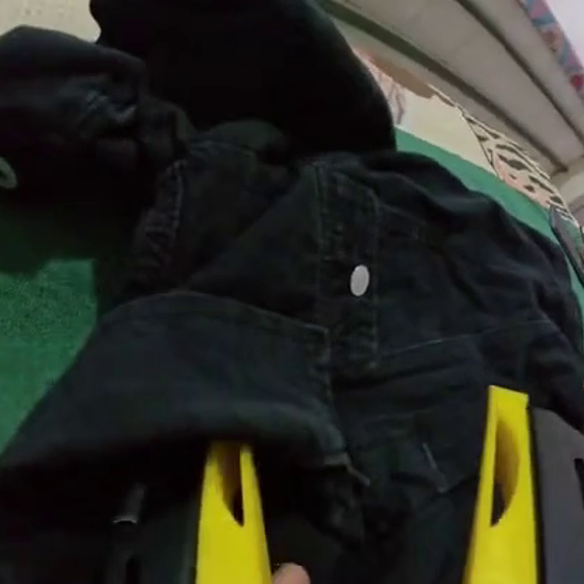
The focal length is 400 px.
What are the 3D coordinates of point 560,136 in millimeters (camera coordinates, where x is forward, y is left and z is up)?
(1660, -1274, 872)

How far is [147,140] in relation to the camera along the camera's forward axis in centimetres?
16.3

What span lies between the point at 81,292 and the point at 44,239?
30mm

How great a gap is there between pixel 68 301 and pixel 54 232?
0.032 m

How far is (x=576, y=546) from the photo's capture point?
0.052 metres

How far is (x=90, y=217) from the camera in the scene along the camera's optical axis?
0.593 feet

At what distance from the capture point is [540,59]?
111.6 centimetres

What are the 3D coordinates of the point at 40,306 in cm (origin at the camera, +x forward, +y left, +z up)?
(15.6, 10.8, 0.0)

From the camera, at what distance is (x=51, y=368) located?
0.149 meters

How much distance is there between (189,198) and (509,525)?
0.508 feet

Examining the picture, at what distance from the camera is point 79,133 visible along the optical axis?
0.477 feet

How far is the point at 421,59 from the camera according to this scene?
106.6 centimetres

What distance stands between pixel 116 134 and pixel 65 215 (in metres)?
0.045

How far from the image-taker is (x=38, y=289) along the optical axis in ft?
0.518

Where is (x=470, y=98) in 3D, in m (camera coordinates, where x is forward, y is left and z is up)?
(1.279, -0.591, 0.732)

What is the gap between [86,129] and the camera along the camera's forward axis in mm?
146
